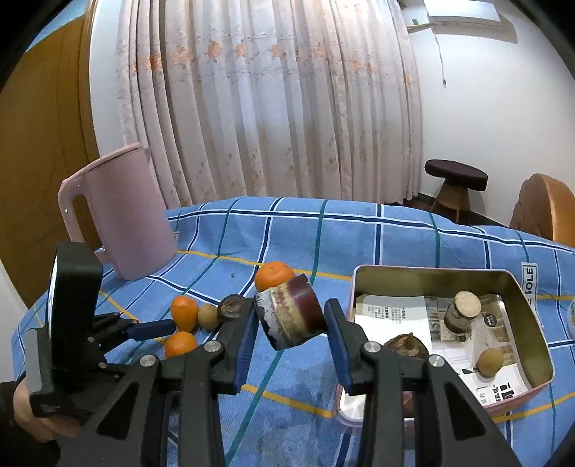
Query: the camera and the point at (x=240, y=125) less than 600 millimeters apart? Return a boolean.
Result: false
Query: The point at (x=139, y=294) from the point at (x=252, y=158), distance, in mm?
Result: 925 millimeters
Query: Kindly provide the distance between the point at (x=228, y=254) and the point at (x=226, y=174). (Unit: mm)
Result: 748 millimeters
Query: camera to the point at (x=404, y=365) distance pls
(Unit: mm)
Result: 66 millimeters
Query: How far is the point at (x=299, y=155) to the point at (x=240, y=125), in mm?
Result: 388 millimeters
Query: Tell me how far into the scene the point at (x=226, y=174) sits, measured from the camera. (Unit: mm)
Result: 959 millimeters
